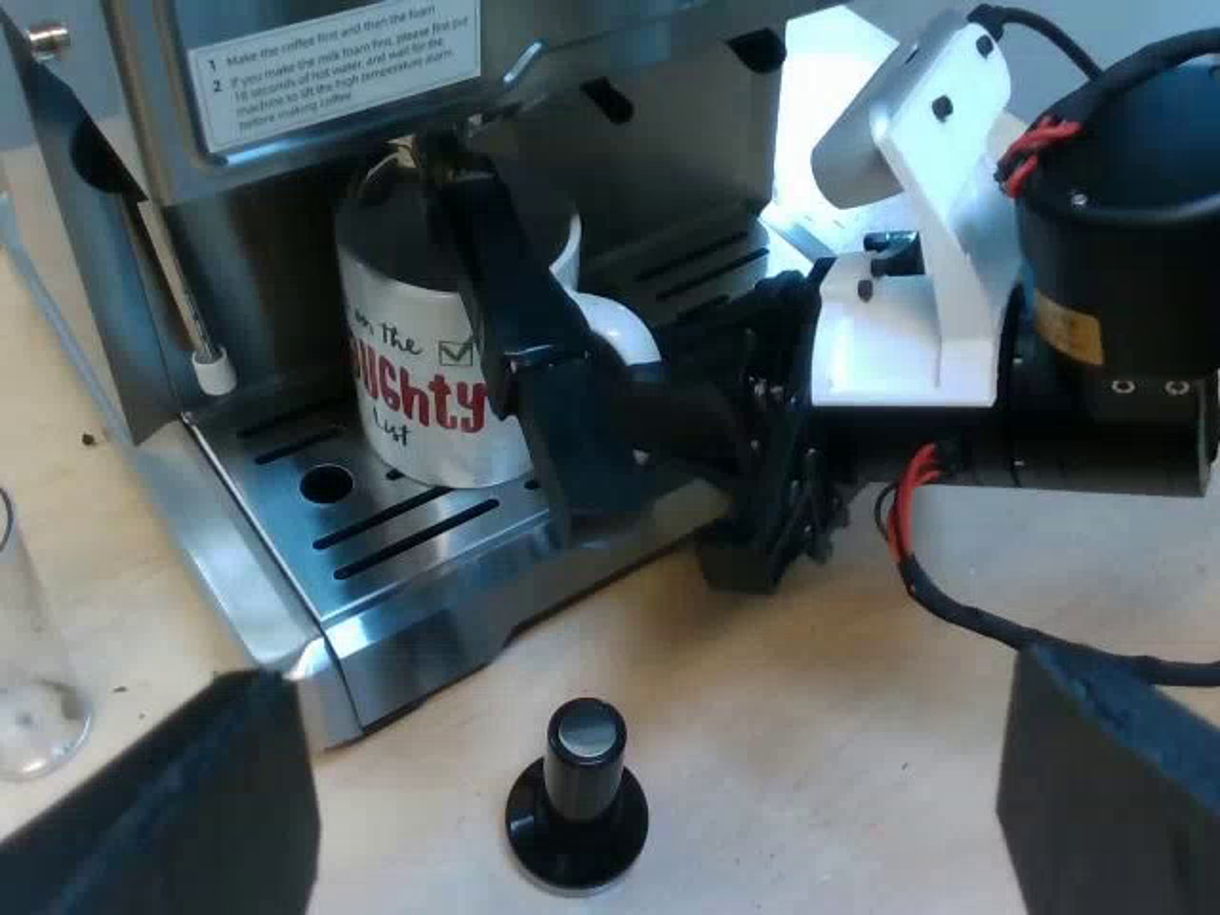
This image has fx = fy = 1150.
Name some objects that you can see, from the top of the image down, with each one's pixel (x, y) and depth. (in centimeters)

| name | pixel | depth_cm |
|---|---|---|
| silver espresso machine | [178, 172] | 25.0 |
| clear glass | [44, 715] | 38.5 |
| black coffee tamper | [576, 818] | 38.0 |

